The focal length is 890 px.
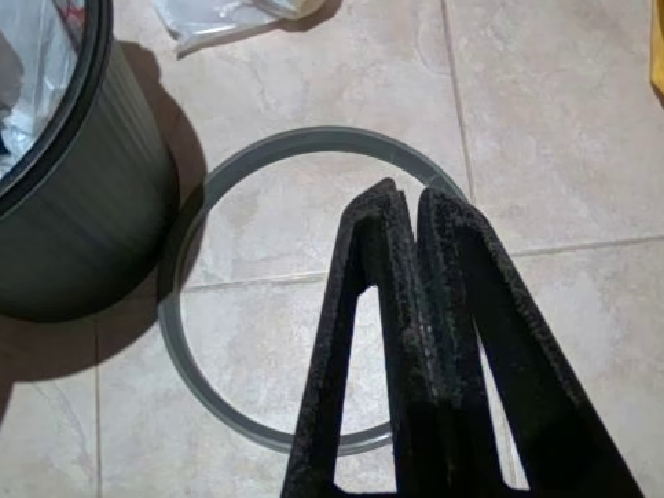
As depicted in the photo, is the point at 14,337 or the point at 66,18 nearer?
the point at 66,18

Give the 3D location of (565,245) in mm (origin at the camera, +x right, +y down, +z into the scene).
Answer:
(178, -3, 672)

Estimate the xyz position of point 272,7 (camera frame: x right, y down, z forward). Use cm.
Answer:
(-4.7, -19.5, 71.9)

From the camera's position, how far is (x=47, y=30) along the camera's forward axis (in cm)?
46.6

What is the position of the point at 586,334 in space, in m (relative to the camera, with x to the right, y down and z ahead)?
(0.189, 0.064, 0.654)

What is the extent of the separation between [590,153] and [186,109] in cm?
32.6

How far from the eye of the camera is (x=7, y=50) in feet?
1.44

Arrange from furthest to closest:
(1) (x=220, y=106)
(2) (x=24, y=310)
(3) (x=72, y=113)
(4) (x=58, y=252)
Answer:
(1) (x=220, y=106)
(2) (x=24, y=310)
(4) (x=58, y=252)
(3) (x=72, y=113)

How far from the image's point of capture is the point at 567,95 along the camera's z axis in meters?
0.70

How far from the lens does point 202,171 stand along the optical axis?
28.06 inches

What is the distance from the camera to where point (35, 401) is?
0.68 metres

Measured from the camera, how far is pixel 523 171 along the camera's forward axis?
691 mm

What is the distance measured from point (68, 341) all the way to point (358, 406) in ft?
0.75

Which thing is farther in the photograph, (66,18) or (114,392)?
(114,392)

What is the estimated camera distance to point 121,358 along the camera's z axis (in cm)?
68.0

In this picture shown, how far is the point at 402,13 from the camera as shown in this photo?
2.411ft

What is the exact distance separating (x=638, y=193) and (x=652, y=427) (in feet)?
0.58

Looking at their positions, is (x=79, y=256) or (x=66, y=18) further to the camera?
(x=79, y=256)

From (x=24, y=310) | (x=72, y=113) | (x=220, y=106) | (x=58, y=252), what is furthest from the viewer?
(x=220, y=106)

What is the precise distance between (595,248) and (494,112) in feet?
0.44

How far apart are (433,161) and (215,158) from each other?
17.4 centimetres

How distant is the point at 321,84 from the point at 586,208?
233mm

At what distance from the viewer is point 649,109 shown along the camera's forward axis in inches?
27.39
